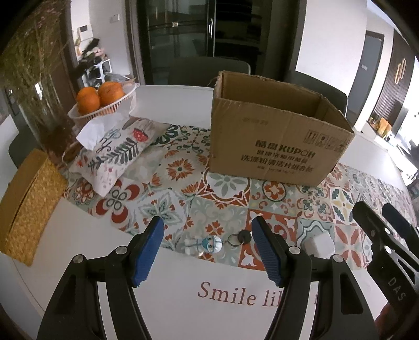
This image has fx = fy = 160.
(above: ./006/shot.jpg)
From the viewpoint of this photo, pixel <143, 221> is 0.242 m away.
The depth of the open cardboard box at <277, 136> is 0.207 m.
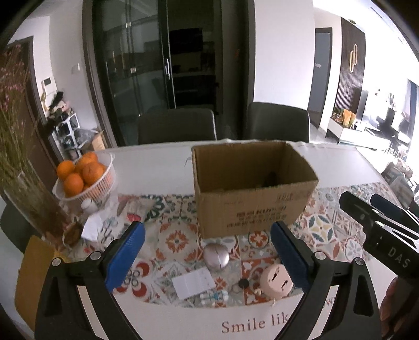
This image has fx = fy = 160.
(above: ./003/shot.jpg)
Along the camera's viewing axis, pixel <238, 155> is 0.368 m out.
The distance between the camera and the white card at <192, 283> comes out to 0.254 m.
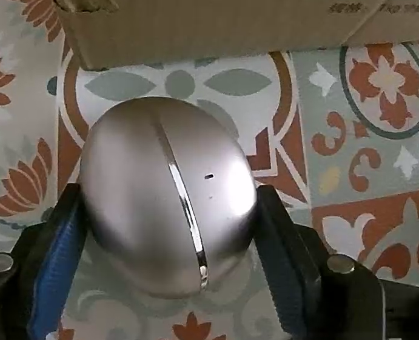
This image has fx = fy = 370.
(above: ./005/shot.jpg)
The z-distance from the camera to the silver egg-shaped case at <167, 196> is 0.093 m.
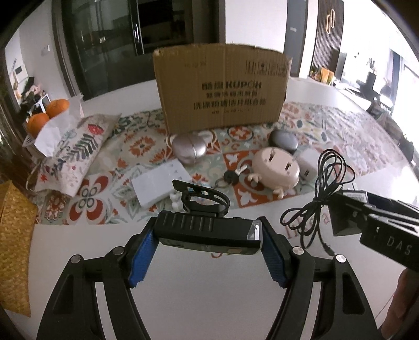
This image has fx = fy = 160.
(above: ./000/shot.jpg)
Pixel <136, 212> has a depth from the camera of 0.197 m.
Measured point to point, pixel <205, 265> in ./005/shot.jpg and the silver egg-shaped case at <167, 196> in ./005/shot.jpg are 0.021 m apart.
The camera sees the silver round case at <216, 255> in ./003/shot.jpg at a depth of 0.285 m.
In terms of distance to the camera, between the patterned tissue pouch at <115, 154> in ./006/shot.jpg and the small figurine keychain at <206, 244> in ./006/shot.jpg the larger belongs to the patterned tissue pouch.
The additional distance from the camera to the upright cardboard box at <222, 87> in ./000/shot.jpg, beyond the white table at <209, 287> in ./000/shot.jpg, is 0.083 m.
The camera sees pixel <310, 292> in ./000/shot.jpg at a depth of 0.042 m.
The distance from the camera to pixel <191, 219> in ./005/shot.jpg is 0.093 m.
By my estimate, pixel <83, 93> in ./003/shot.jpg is 1.121 m from the camera.
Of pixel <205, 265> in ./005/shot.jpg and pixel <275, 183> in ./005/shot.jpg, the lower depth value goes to pixel <205, 265> in ./005/shot.jpg.
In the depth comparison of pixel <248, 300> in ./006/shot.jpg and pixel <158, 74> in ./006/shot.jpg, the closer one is pixel <248, 300> in ./006/shot.jpg.
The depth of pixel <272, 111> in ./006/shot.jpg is 0.178 m.
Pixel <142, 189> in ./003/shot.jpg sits 0.465 m from the camera.
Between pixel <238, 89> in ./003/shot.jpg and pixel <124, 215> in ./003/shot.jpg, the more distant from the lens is pixel <238, 89> in ./003/shot.jpg.
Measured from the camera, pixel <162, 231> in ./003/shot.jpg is 0.360 m away.
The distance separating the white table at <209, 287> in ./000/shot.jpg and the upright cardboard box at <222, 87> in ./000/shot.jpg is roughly 0.273 m.
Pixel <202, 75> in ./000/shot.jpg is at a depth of 0.201 m.
